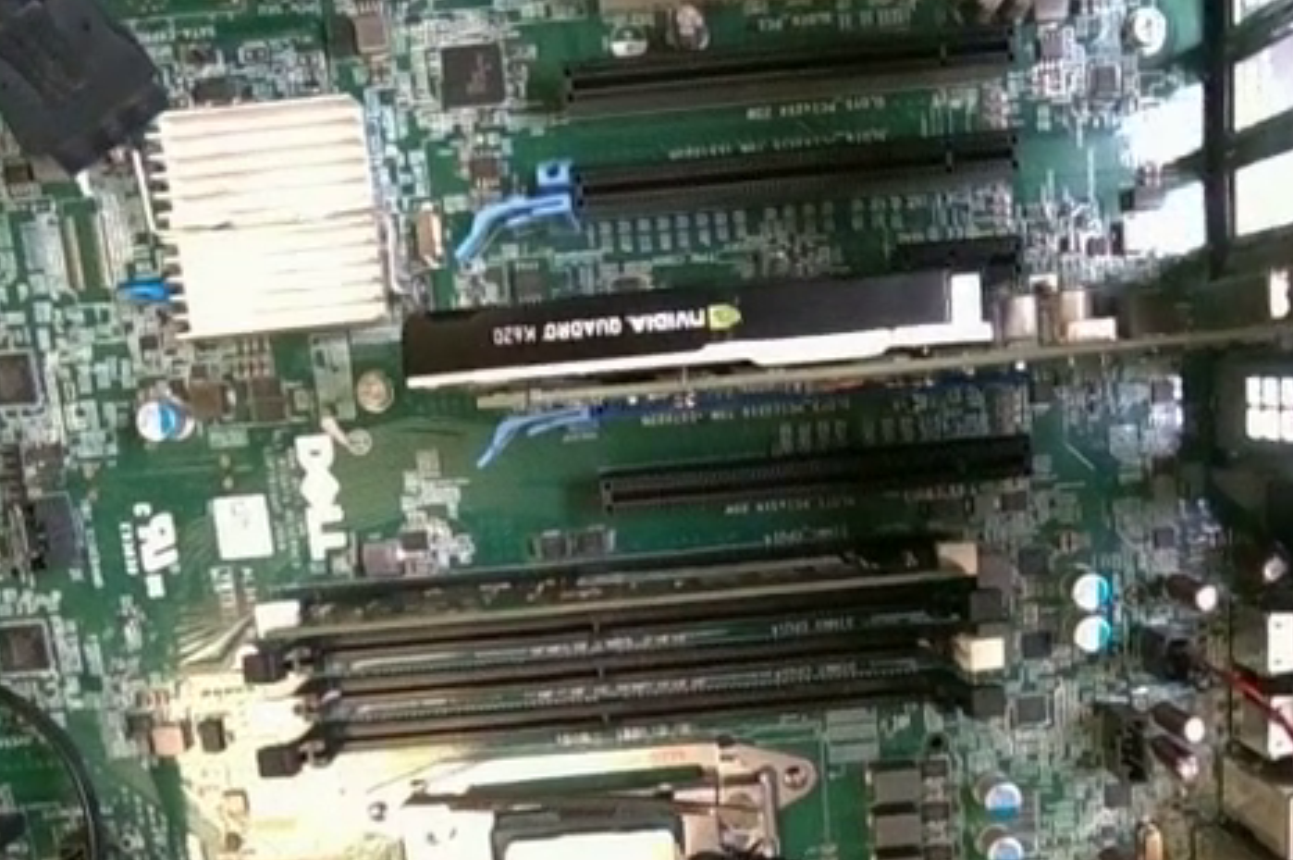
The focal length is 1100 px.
Question: How far away does the motherboard sit from the point where this was shot? Give it in m.
Answer: 0.22 m.

Question: How far is it from the finned heatsink at (259, 181) over to the motherboard at (439, 611)? Give it in m.
Answer: 0.09 m.

Question: Find the true width of the finned heatsink at (259, 181). Give it in m.
Answer: 0.04 m.

Question: For this image, determine the depth of the finned heatsink at (259, 181). Give it in m.
Answer: 0.22 m.

